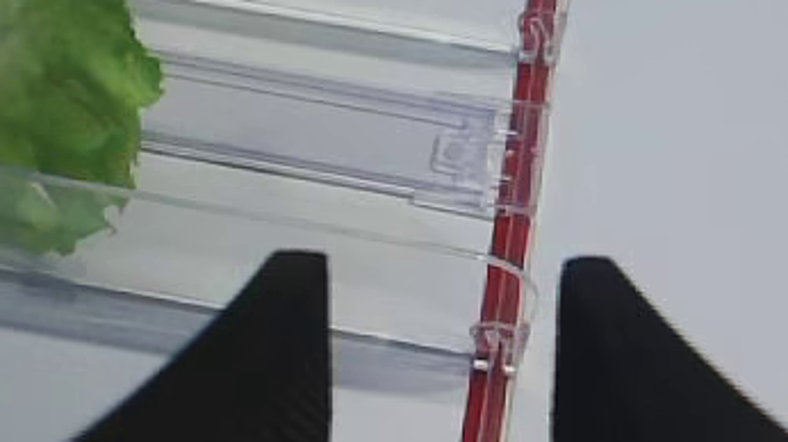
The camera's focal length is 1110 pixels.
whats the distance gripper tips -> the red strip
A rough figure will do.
About 0.18 m.
